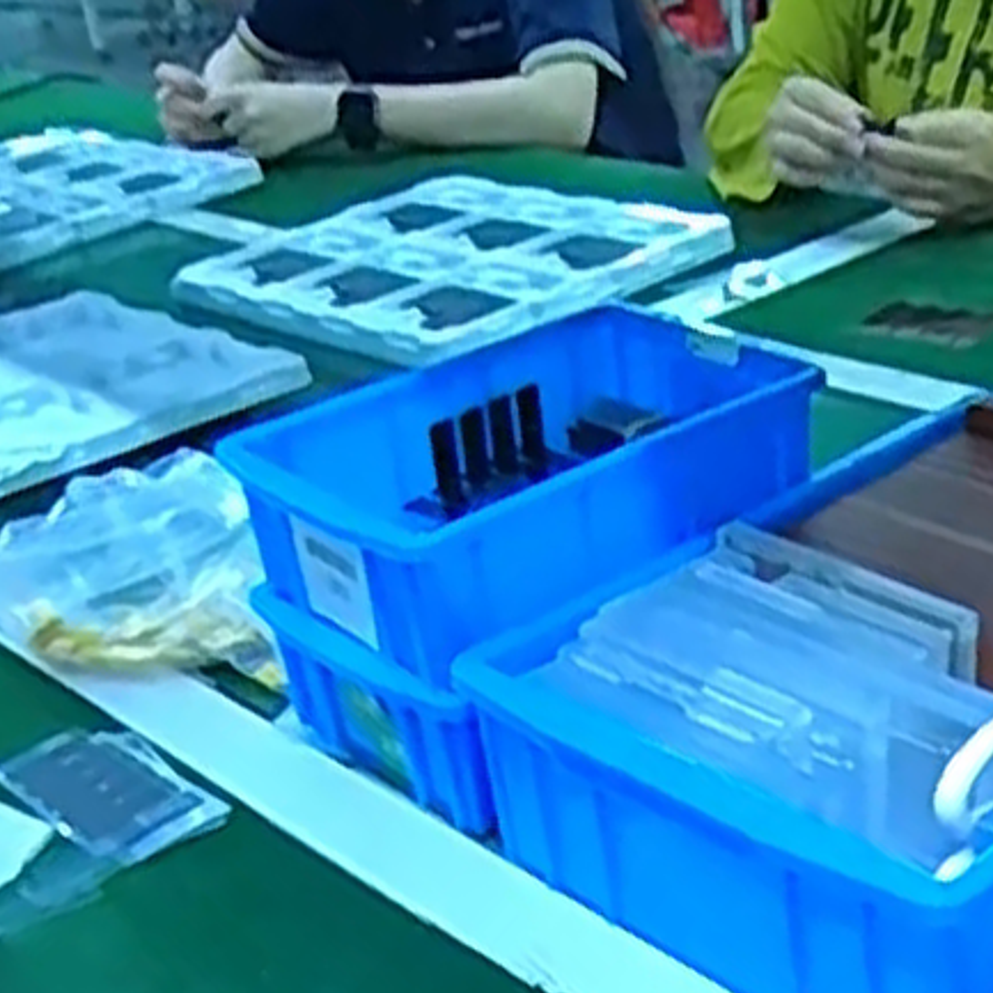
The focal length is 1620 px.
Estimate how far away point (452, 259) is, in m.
1.171
